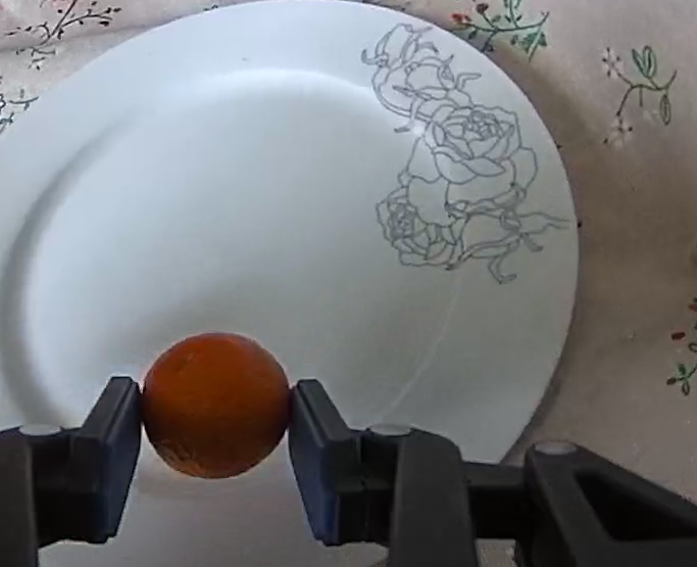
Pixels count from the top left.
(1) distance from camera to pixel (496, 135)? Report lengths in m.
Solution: 0.219 meters
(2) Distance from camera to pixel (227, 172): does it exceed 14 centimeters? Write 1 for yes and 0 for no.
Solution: 1
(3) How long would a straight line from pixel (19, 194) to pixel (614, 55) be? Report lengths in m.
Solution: 0.204 meters
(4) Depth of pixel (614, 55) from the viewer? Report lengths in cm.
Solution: 20.9 centimeters
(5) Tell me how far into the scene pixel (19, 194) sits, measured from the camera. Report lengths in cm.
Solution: 25.1 centimeters
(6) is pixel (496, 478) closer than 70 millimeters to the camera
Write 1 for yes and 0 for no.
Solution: 0
